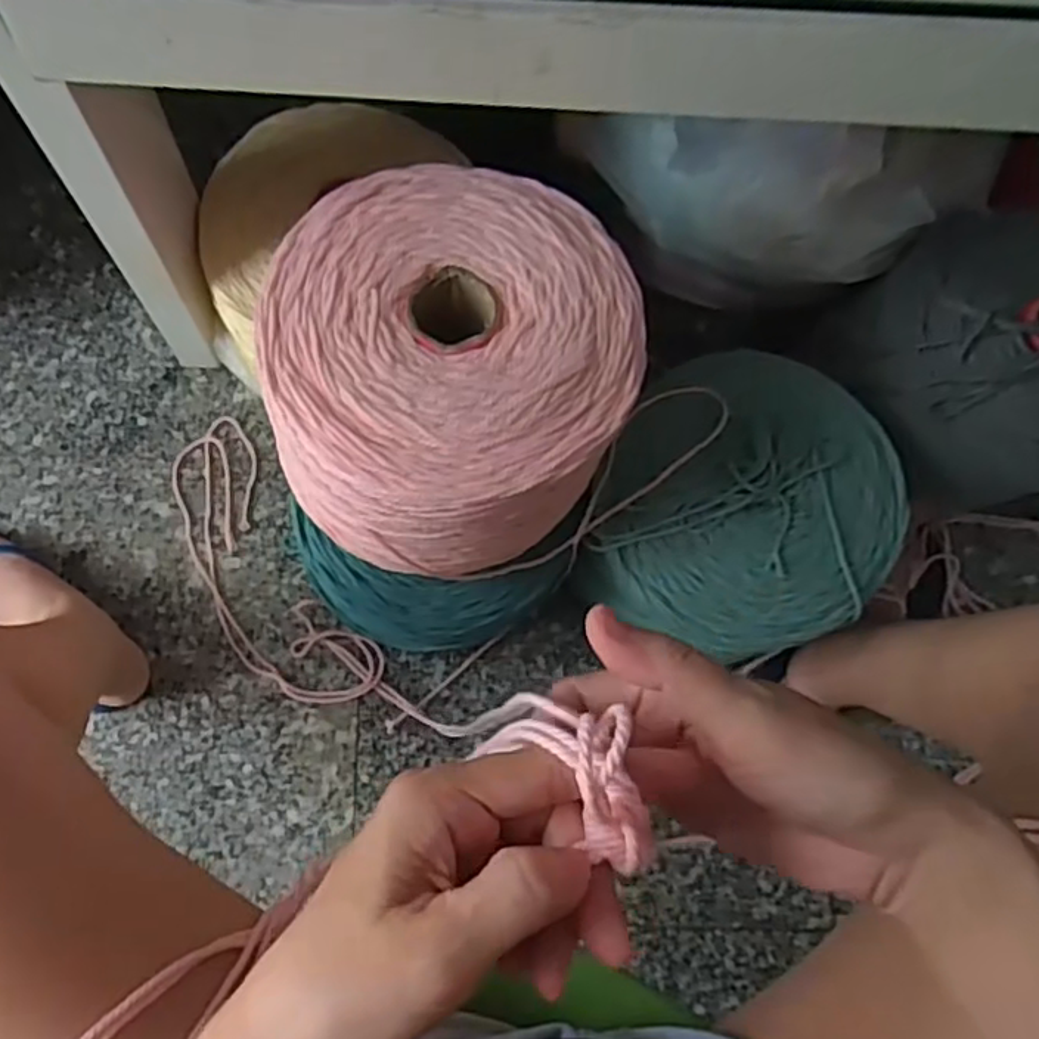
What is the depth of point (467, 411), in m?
0.458
